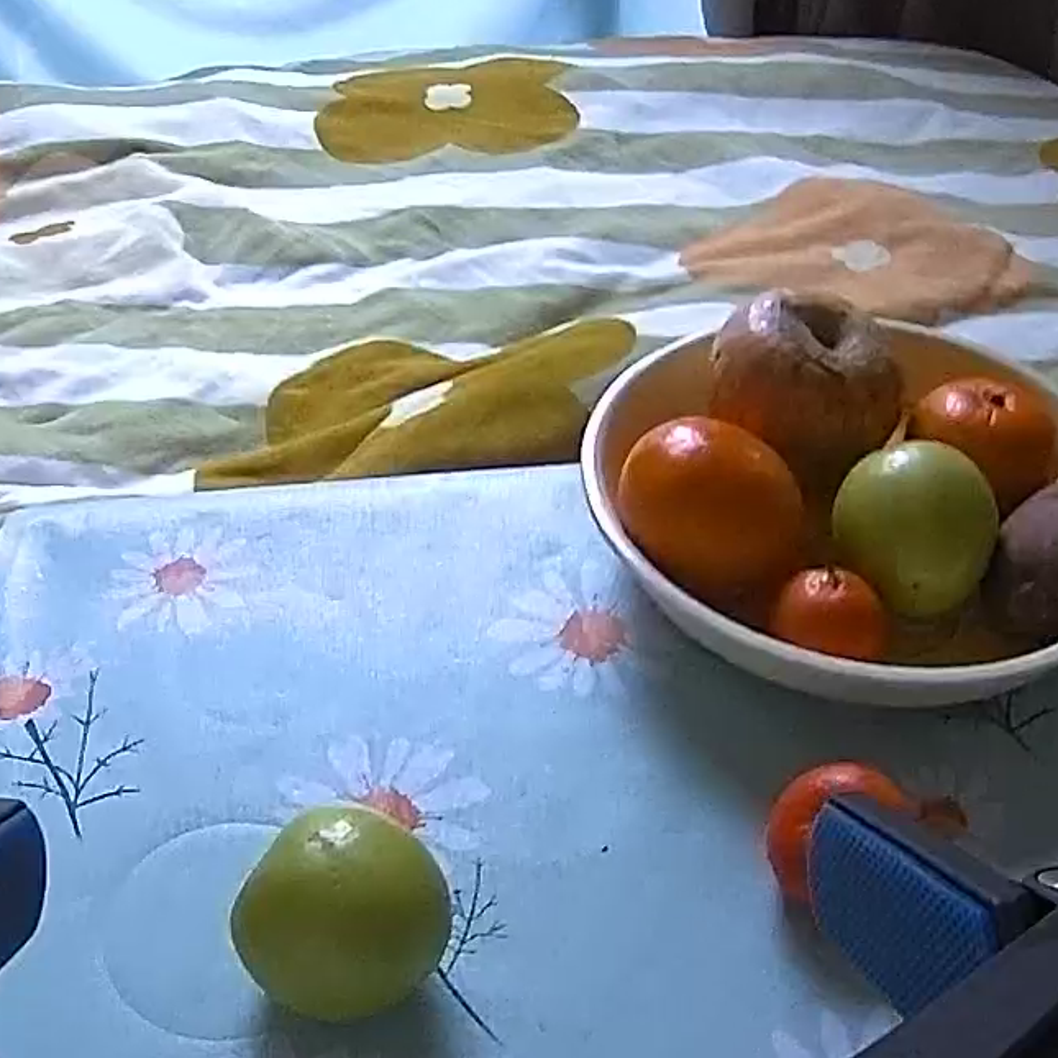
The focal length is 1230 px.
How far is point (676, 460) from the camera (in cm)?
36.4
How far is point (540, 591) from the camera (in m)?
0.405
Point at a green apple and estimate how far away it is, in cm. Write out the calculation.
Position in the image: (340, 924)
Endpoints: (283, 1004), (404, 830)
Size in the image = √((404 − 283)² + (1004 − 830)²) = 212 px
True size ≈ 5.0 cm
Distance from the camera = focal length × true size ÷ size in the image = 1230 × 5.0 ÷ 212 = 29.0 cm
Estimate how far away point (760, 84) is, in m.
1.183
